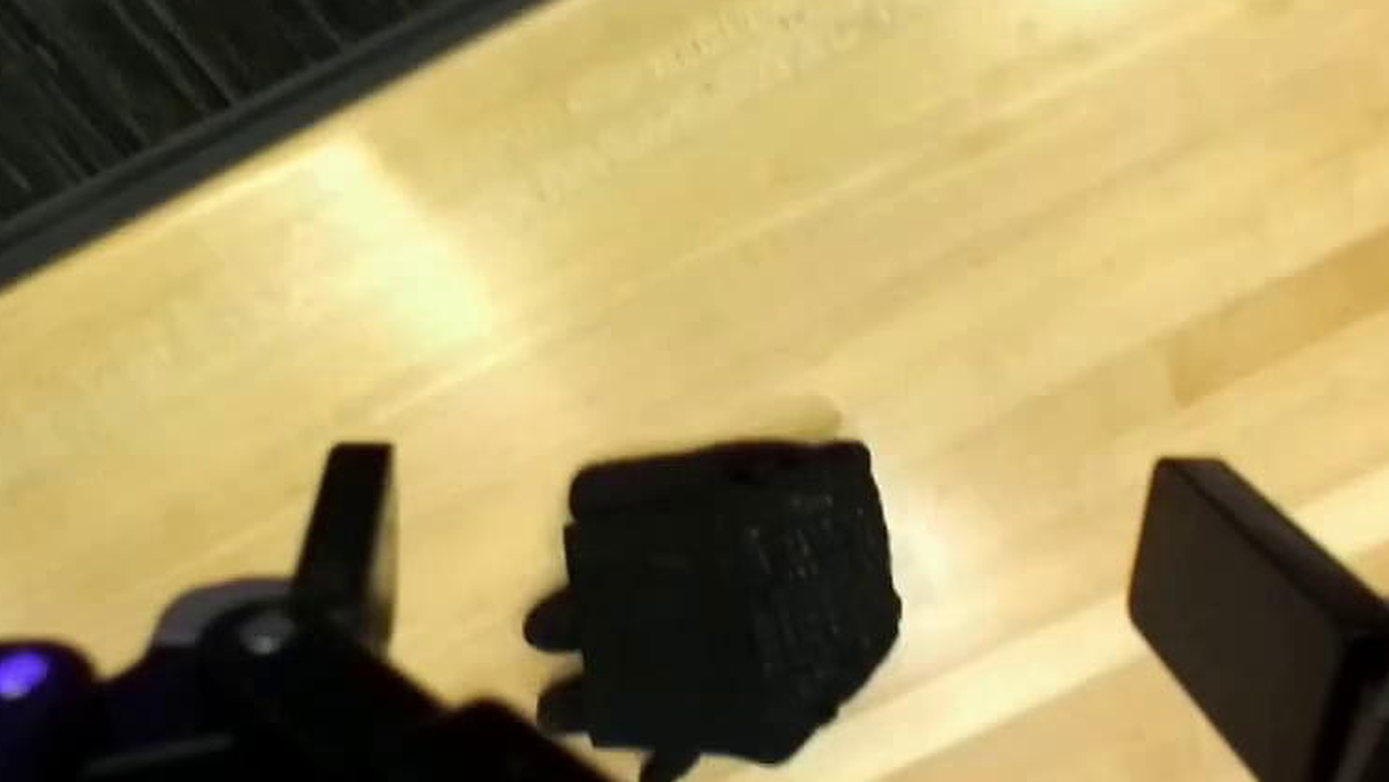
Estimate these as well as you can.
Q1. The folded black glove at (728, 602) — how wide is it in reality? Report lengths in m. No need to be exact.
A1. Approximately 0.12 m.

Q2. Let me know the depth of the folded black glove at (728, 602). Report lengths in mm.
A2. Approximately 417 mm.

